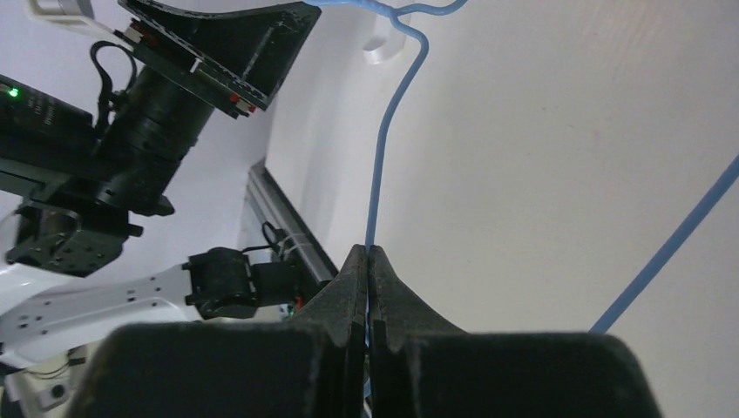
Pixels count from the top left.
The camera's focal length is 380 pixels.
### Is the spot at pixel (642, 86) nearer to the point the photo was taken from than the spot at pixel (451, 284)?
yep

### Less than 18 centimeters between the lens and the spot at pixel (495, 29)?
nope

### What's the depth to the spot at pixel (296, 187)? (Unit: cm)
58.3 centimeters

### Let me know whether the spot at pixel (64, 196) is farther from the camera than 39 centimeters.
nope

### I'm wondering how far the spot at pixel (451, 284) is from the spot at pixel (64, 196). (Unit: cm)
30.1 centimeters

